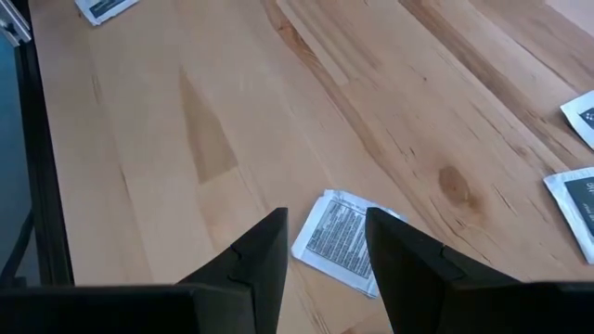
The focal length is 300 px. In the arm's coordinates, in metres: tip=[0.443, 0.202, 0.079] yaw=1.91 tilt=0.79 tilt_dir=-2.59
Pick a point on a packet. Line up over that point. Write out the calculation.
Packet: at (341, 242)
Where the gripper would land: (348, 250)
Error right in the picture ≈ -0.005 m
Error up in the picture ≈ 0.004 m
Picture right, in the arm's axes = (cos(yaw), sin(yaw)) = (cos(1.91), sin(1.91)) = (-0.333, 0.943)
Picture up, in the arm's axes = (-sin(yaw), cos(yaw)) = (-0.943, -0.333)
Move = error right × picture right + error up × picture up = -0.005 × (-0.333, 0.943) + 0.004 × (-0.943, -0.333) = (-0.002, -0.006) m
New position = tip + move = (0.443, 0.202) + (-0.002, -0.006) = (0.441, 0.196) m
Distance to move = √((-0.002)² + (-0.006)²) = 0.006 m
Lined up already (within 0.02 m)? 0.006 < 0.02, so yes
